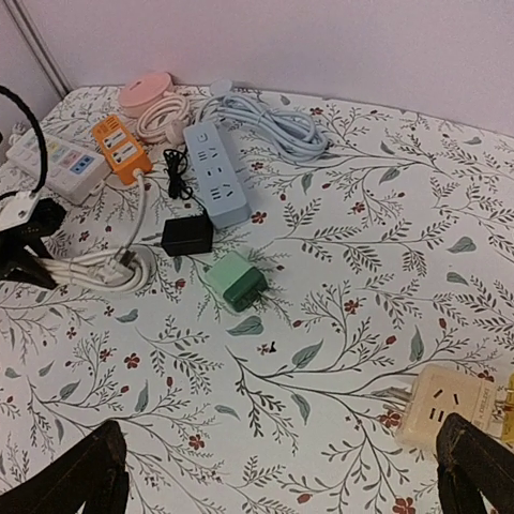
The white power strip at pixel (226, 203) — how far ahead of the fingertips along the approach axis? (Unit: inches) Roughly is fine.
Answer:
12 in
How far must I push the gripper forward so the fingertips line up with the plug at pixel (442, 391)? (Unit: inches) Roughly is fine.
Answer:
4 in
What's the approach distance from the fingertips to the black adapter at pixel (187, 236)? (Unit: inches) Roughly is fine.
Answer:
11 in
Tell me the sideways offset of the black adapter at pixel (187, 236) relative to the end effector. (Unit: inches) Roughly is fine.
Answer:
4 in to the left
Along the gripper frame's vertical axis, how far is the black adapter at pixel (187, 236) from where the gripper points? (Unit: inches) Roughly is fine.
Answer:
2 in down
